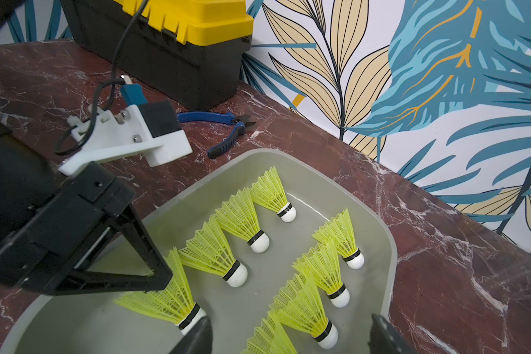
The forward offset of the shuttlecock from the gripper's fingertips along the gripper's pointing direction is nine centimetres.
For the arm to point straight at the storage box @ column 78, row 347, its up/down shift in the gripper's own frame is eleven centimetres down.
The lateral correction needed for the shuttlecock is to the left.
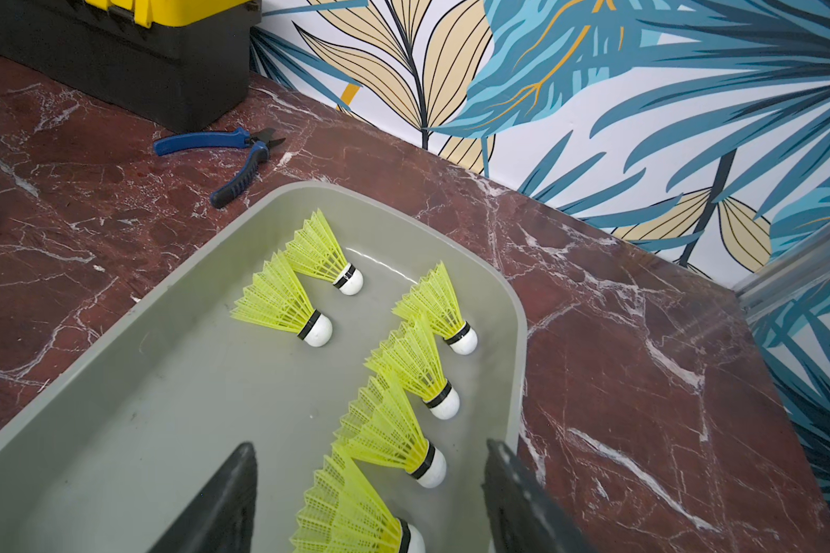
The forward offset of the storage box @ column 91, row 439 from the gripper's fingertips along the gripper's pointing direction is nine centimetres.
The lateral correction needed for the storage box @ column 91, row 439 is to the left.
